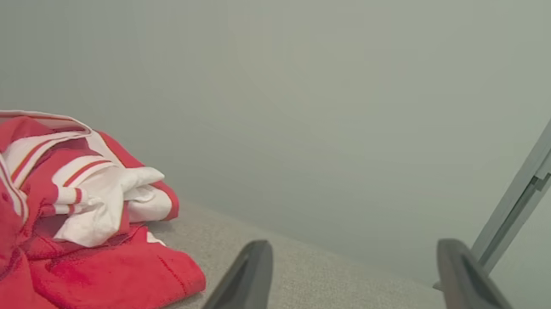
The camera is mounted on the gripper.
The spot at pixel (524, 75) nearer to the lens than the spot at pixel (13, 103)? (yes/no)

yes

farther from camera: the spot at pixel (549, 47) or the spot at pixel (160, 154)? Answer in a sentence.

Comparing the spot at pixel (549, 47) with the spot at pixel (160, 154), the object at greater depth is the spot at pixel (160, 154).

the depth at the spot at pixel (502, 92)? Answer in a sentence.

From the viewpoint of this photo, the spot at pixel (502, 92) is 61.4 centimeters away.

What distance is there between the spot at pixel (160, 154) and the spot at pixel (502, 92)? Answer in a sentence.

The spot at pixel (502, 92) lies at a distance from the spot at pixel (160, 154) of about 55.8 centimeters.

What's the camera depth reading for the spot at pixel (36, 44)? Answer in a sentence.

Relative to the camera, the spot at pixel (36, 44) sits at a depth of 72.3 centimeters.

